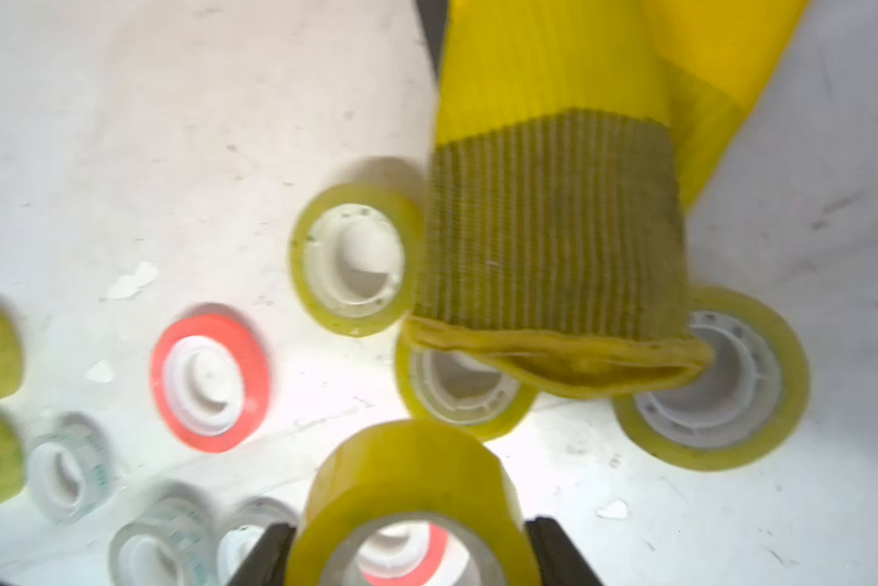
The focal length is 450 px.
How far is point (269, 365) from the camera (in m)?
0.185
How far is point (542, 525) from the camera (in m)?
0.089
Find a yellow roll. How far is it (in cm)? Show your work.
Pixel: (409, 469)
Opposite edges: (288, 560), (534, 557)
Span in pixels = √((534 - 288)² + (560 - 557)²) = 246 px
True span ≈ 4.2 cm
Distance = focal length · true span / span in pixels = 450 · 4.2 / 246 = 7.7 cm
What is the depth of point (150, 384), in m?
0.206
